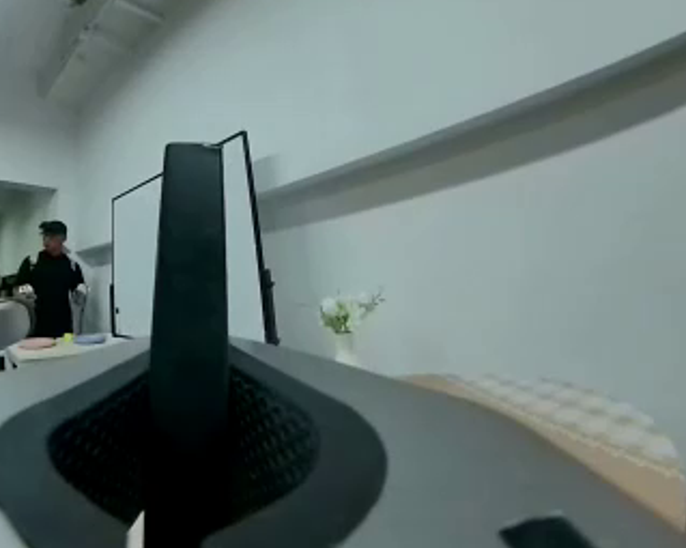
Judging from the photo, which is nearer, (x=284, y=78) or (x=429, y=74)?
(x=429, y=74)

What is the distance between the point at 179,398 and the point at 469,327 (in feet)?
4.032

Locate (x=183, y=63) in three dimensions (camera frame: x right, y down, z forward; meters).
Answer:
(-0.898, -1.288, 1.531)

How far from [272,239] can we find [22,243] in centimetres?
386.6

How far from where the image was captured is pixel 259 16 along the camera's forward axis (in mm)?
1262

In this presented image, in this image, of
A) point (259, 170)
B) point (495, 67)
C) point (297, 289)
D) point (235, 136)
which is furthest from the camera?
point (297, 289)

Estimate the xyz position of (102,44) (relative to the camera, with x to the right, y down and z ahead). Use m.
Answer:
(-1.812, -1.822, 1.635)

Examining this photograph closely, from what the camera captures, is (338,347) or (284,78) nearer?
(338,347)

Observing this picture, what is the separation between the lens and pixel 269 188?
4.373 ft

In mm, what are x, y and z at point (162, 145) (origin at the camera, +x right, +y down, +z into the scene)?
(-1071, -771, 1652)

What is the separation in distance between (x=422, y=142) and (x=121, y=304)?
179.2 cm

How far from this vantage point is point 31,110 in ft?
5.967

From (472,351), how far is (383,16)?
4.023ft

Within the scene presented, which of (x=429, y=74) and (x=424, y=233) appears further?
(x=424, y=233)

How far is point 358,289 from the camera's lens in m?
1.374

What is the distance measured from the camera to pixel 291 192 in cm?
143.6

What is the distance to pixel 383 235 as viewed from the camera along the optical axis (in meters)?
1.312

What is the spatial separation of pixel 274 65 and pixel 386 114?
613 mm

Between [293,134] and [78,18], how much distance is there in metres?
2.204

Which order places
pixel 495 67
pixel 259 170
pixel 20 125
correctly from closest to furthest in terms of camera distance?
pixel 495 67, pixel 259 170, pixel 20 125

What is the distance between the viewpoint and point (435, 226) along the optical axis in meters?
1.225

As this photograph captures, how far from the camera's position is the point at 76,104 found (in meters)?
2.263

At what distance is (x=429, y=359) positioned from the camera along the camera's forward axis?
127.2cm
